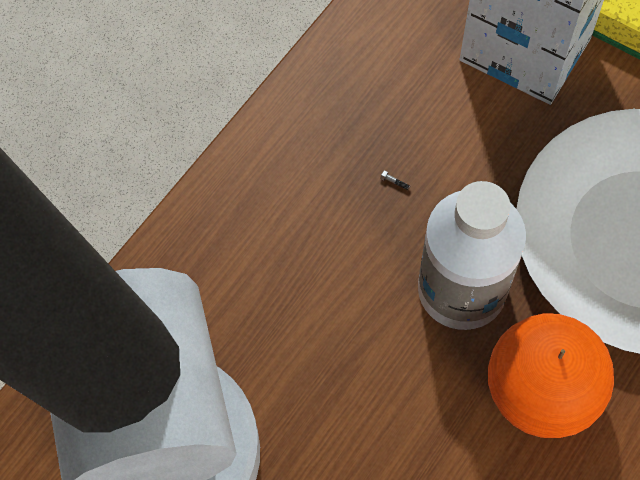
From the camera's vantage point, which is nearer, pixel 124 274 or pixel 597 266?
pixel 124 274

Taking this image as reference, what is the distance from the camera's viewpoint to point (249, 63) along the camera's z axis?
165.3 cm

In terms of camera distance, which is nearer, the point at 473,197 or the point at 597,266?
the point at 473,197

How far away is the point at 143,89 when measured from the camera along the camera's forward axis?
1637 mm

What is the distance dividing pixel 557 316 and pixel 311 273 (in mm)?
166

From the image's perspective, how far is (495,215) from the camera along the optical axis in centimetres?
66.2

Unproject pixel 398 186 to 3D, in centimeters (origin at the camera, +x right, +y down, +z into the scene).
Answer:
(5.3, -3.6, 80.6)

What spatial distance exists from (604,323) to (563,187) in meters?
0.100

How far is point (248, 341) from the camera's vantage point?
762 millimetres

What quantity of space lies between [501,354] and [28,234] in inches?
14.49

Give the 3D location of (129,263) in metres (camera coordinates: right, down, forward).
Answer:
(-0.125, 0.015, 0.786)

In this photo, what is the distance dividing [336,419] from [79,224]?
2.905 ft

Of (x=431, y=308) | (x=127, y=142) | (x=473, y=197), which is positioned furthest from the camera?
(x=127, y=142)

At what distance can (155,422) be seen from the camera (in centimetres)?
55.5

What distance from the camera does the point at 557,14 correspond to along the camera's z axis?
0.744 meters

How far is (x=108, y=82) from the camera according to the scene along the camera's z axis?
1643 millimetres

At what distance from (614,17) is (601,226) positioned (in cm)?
15.1

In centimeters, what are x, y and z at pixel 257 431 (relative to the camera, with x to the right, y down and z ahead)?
(-3.8, 11.5, 71.9)

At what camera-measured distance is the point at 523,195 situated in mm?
778

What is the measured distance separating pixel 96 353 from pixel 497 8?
0.407 m

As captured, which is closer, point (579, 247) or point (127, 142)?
point (579, 247)

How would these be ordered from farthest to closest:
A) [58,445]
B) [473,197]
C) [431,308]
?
[431,308] > [473,197] > [58,445]

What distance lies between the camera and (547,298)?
74.8cm
